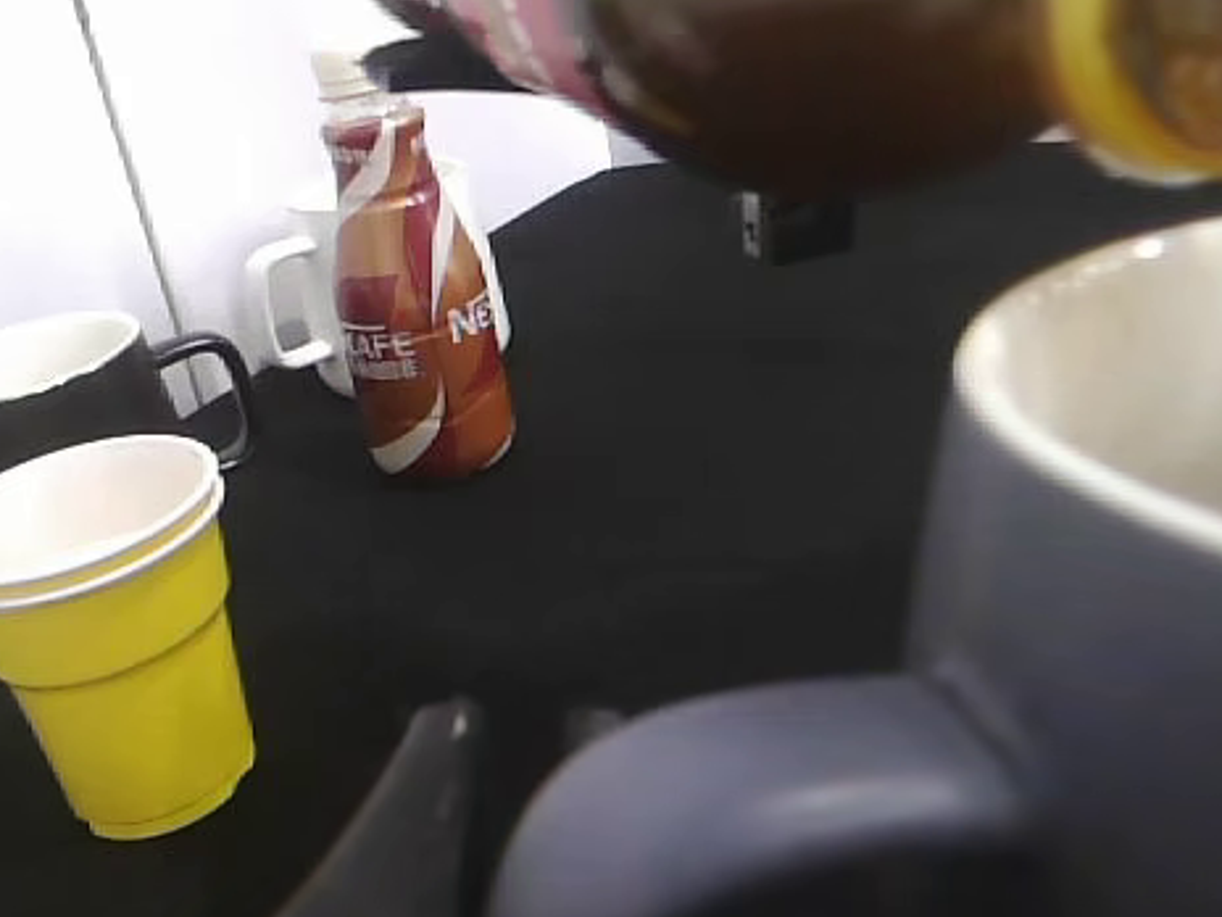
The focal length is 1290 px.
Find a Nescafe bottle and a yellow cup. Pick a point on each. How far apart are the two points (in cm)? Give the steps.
Nescafe bottle: at (414, 312), depth ≈ 45.7 cm
Yellow cup: at (93, 633), depth ≈ 29.7 cm
Difference in the image plane ≈ 11.1 cm
Depth difference = 45.7 − 29.7 = 16.0 cm
Distance = √(difference in the image plane² + depth difference²) = √(11.1² + 16.0²) = 19.5 cm
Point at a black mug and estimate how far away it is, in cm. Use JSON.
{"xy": [43, 391], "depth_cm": 40.4}
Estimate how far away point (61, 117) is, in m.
0.534
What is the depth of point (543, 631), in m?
0.374
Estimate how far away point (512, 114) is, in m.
0.800
